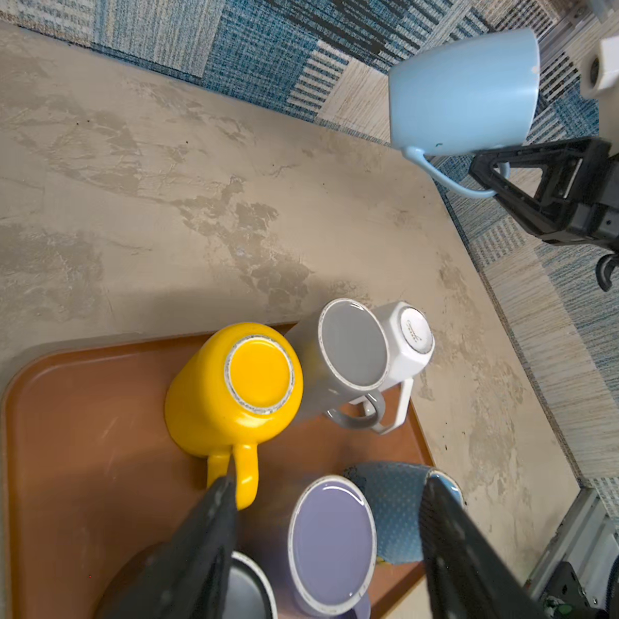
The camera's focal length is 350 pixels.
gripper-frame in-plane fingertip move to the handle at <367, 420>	right: 4 cm and down: 16 cm
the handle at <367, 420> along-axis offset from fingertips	19 cm
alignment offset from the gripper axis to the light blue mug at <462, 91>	right: 10 cm and up: 10 cm
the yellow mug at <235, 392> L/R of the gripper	left
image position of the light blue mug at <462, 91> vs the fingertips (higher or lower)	higher
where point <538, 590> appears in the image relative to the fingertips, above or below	below
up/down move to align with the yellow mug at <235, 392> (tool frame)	down: 6 cm
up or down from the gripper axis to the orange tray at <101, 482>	down
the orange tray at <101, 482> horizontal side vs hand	left
